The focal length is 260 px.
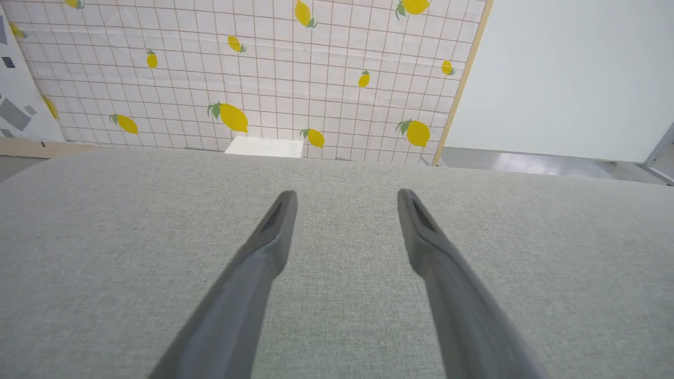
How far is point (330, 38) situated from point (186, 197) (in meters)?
0.593

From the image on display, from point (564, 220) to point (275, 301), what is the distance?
298mm

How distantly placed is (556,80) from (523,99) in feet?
0.420

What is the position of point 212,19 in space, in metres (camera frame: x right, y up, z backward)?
(-0.309, 0.403, -0.630)

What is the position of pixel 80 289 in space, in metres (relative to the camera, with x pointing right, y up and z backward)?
(-0.164, -0.070, -0.156)

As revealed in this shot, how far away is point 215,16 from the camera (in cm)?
62.6

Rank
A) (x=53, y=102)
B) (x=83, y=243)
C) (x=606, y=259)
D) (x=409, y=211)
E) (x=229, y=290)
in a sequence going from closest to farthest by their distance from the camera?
(x=229, y=290) → (x=409, y=211) → (x=83, y=243) → (x=606, y=259) → (x=53, y=102)

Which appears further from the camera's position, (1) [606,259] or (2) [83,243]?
(1) [606,259]

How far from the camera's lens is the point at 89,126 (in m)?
0.774

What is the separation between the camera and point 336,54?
27.28 inches

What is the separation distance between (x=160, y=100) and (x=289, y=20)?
443 millimetres

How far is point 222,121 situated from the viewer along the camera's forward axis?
789mm

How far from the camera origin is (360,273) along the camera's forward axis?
183 mm

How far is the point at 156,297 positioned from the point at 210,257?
3.9 cm

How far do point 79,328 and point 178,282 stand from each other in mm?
54

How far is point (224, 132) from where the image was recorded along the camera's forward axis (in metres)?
0.808

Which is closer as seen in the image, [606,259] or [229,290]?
[229,290]

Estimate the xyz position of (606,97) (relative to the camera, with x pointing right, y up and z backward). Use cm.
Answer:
(108.4, 33.4, -97.7)

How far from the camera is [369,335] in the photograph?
14.8cm

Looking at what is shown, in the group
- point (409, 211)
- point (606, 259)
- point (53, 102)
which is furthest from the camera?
point (53, 102)

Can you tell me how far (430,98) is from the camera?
77.4 cm

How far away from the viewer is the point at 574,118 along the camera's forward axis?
3.370 ft
